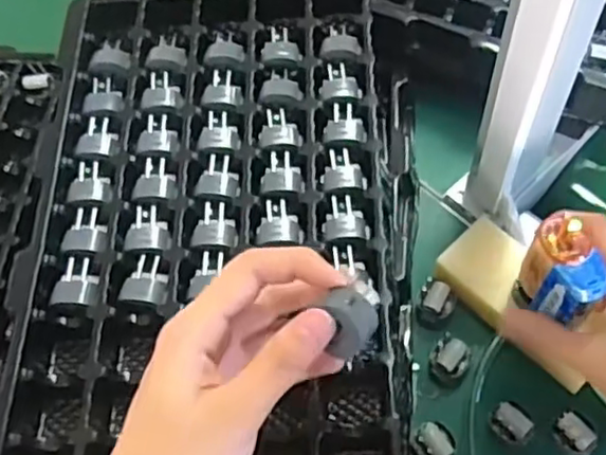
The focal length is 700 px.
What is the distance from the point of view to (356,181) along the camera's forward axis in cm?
41.0

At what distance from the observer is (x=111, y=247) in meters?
0.395

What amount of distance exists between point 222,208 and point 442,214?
0.590 feet

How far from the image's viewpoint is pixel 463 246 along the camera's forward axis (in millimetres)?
470

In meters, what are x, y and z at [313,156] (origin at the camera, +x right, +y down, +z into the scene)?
(0.006, -0.042, 0.410)

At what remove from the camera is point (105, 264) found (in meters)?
0.388

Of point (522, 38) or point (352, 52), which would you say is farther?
point (352, 52)

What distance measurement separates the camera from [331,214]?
1.300 ft

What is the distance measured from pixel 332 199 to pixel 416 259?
0.125 metres

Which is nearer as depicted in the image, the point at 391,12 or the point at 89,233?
the point at 89,233

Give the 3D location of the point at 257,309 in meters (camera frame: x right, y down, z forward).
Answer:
(-0.019, 0.035, 0.303)

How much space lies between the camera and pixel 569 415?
1.365 feet

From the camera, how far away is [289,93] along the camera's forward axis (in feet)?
1.454

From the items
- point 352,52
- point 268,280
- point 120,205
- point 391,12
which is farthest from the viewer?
point 391,12

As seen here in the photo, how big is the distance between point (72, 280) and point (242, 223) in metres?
0.098

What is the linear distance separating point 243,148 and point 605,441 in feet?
0.927

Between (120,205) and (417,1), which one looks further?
(417,1)

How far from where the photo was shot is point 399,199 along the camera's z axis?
0.495 meters

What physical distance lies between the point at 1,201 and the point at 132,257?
18.6 cm

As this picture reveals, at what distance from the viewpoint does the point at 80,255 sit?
397mm

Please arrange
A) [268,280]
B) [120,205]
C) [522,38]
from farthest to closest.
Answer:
1. [120,205]
2. [522,38]
3. [268,280]

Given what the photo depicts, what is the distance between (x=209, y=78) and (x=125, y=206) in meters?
0.102

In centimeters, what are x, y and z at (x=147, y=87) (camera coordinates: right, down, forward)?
(-9.8, -8.8, 45.0)
